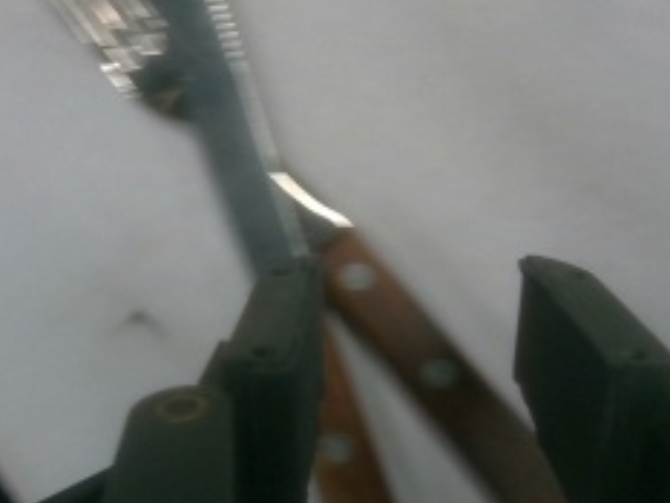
> Is point <297, 406> more than 5.6 centimetres from where the picture was taken? Reply YES or NO.
YES
> How distant is point <162, 133> from point <544, 320>? No need to be exact. Write numbers in words.
ten centimetres
> I'm trying to figure out if point <317, 346> or point <162, 133> is closer to the camera. Which?
point <317, 346>
> Is point <444, 288> farther from the camera than point <544, 320>, or is it the other way around?
point <444, 288>
